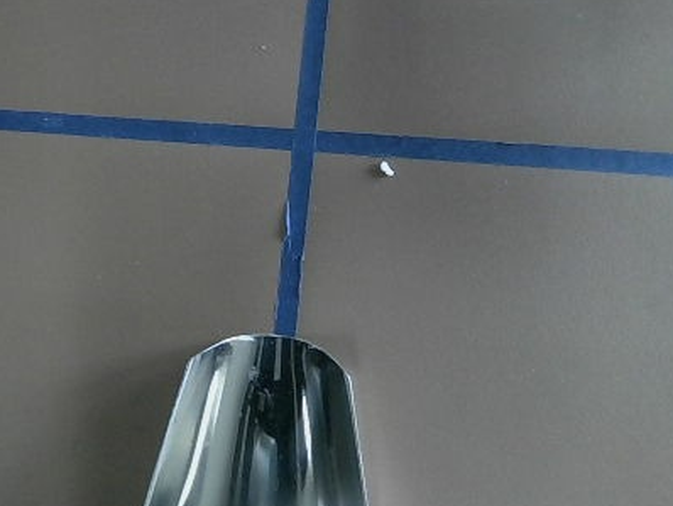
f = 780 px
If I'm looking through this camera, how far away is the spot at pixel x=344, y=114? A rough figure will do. 36 centimeters
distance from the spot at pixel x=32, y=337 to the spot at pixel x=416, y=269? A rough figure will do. 18 centimeters
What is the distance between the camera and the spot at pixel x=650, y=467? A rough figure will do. 34 centimeters
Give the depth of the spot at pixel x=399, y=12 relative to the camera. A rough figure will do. 36 centimeters
